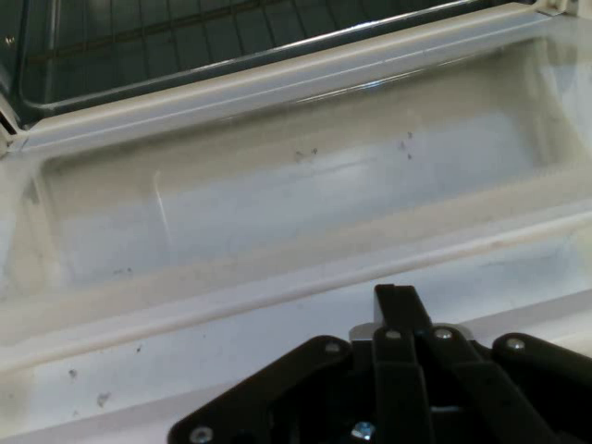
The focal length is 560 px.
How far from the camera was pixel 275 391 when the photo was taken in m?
0.12

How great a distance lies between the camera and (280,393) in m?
0.11

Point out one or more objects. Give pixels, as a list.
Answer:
- dark oven rack (185,46)
- glass pane (296,203)
